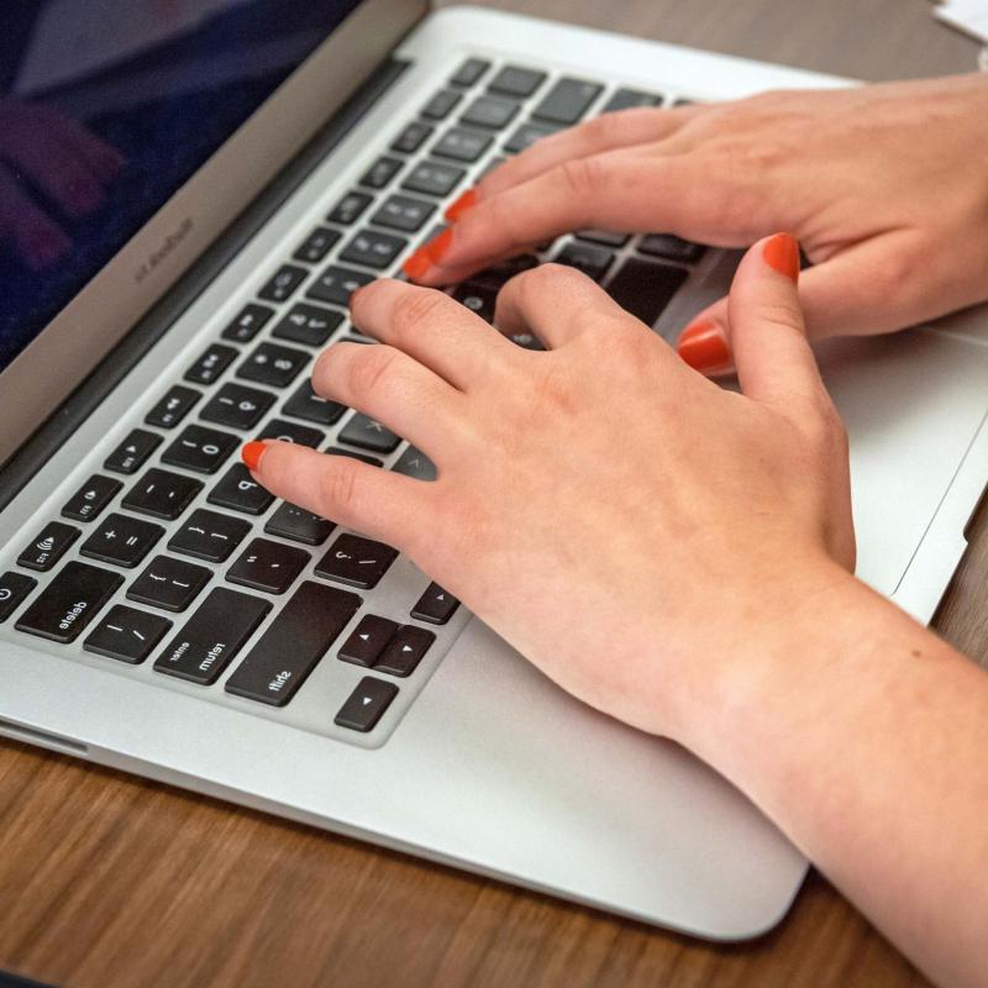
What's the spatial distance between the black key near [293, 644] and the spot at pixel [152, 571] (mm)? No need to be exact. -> 47 mm
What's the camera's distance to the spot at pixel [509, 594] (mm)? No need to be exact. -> 531 mm
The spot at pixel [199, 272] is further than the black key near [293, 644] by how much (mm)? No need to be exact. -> 126 mm
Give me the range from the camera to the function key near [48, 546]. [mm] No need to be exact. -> 581 mm
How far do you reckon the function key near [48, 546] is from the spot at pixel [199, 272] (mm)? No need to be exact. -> 128 mm
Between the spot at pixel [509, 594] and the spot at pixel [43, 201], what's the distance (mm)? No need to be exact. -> 181 mm
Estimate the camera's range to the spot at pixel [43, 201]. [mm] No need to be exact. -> 606 mm
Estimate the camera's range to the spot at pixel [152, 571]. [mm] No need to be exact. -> 571 mm
